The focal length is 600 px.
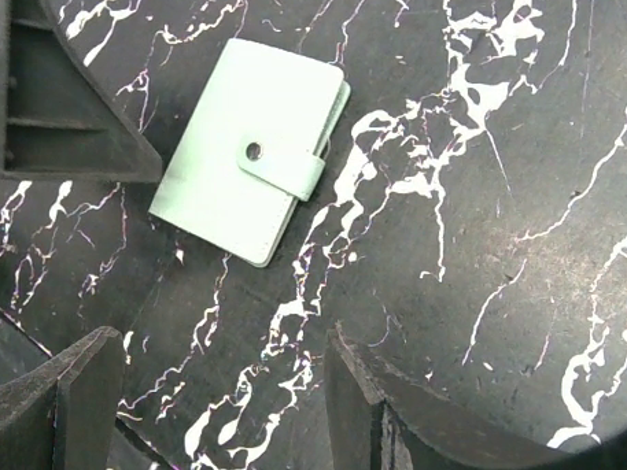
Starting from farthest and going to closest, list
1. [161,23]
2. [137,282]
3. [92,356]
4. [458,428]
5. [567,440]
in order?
[161,23] → [137,282] → [567,440] → [92,356] → [458,428]

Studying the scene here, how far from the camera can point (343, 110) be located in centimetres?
31.3

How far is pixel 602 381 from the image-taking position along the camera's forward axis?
0.25 metres

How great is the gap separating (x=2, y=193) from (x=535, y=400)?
34.1cm

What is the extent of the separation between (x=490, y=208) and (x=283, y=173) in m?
0.10

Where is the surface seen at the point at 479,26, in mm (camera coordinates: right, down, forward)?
(78, -99, 299)

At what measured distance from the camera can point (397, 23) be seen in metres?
0.31

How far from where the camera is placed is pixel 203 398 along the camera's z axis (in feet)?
1.01

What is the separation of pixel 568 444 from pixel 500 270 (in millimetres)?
78

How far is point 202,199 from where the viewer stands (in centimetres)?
31.0

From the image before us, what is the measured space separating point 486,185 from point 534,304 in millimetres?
58

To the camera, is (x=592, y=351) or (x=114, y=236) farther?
(x=114, y=236)

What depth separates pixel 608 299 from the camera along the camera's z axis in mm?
260

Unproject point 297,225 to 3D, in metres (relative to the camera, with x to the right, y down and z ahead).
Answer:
(-0.009, -0.005, 0.310)

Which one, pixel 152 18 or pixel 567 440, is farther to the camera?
pixel 152 18

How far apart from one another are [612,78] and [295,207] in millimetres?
153

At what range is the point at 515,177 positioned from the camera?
0.28 meters

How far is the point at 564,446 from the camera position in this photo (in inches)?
9.98

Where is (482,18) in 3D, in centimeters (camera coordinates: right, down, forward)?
(7.9, -10.3, 29.9)

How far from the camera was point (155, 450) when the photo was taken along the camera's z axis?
312 millimetres

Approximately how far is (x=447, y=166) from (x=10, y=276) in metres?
0.28

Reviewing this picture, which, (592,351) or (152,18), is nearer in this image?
(592,351)

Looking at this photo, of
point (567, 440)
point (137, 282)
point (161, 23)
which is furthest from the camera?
point (161, 23)
